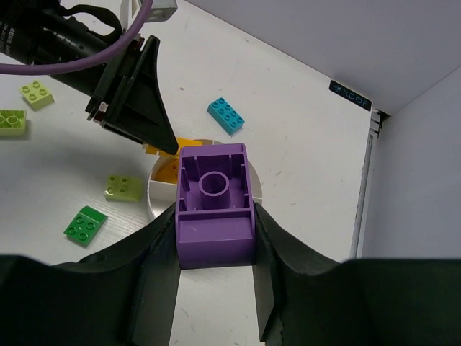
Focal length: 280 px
Operator: To place the green brick at (88,221) at the horizontal centre of the image, should we move it left or right?
A) left B) right
Robot: B)
Operator: Which horizontal direction does the purple lego at (215,210) take toward the green brick at (88,221) in this image, right or left?
A) right B) left
Robot: B)
Operator: Quick one: is the green brick at (88,221) farther from the lens than the purple lego at (215,210), or closer?
A) closer B) farther
Robot: B)
Operator: Is the green brick at (88,221) less wide than 0.088 meters?
A) No B) Yes
Robot: B)
